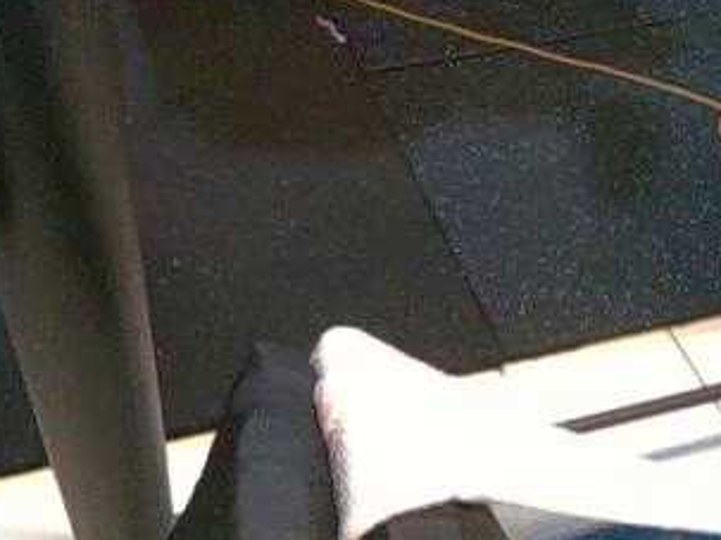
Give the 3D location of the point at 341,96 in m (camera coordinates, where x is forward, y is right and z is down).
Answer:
(1.173, -0.021, -0.210)

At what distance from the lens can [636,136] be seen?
3.846 feet

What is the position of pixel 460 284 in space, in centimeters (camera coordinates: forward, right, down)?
(101.2, 10.3, 1.5)

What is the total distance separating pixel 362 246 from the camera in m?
1.03

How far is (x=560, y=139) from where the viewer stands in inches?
45.59

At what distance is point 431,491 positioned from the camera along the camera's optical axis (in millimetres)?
74

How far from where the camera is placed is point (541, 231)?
1.06 meters

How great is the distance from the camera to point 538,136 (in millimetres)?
1158

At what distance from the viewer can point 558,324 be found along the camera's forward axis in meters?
0.99

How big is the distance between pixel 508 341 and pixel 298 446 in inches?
35.92

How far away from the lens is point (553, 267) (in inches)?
40.80

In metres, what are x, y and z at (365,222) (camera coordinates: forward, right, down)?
(1.053, 0.006, -0.051)

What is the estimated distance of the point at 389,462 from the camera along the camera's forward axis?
75 mm
